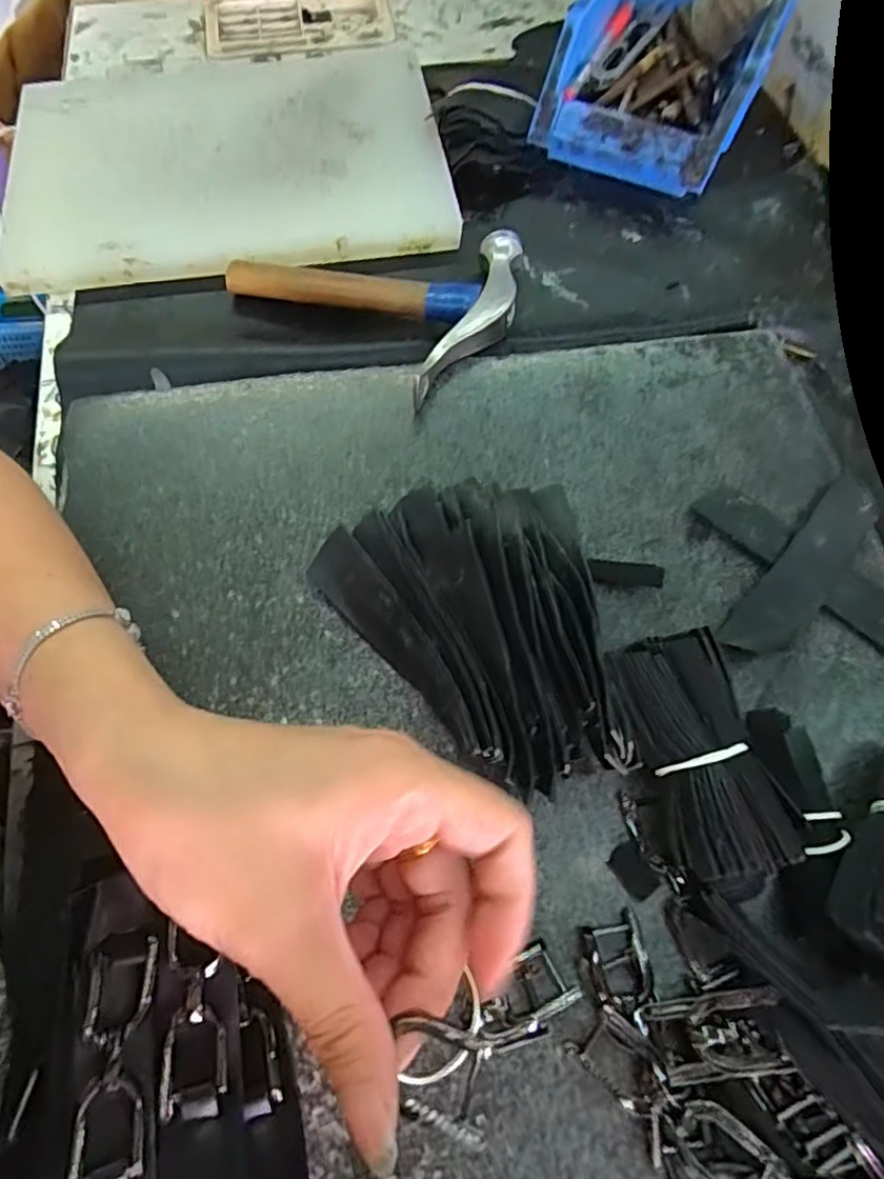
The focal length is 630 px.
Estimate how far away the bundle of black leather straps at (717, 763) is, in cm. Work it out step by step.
Endpoints: (660, 638), (755, 890)
True size ≈ 10.8 cm
Size in the image = √((755 - 660)² + (890 - 638)²) = 269 px
Distance = focal length × true size / size in the image = 630 × 10.8 / 269 = 25.3 cm
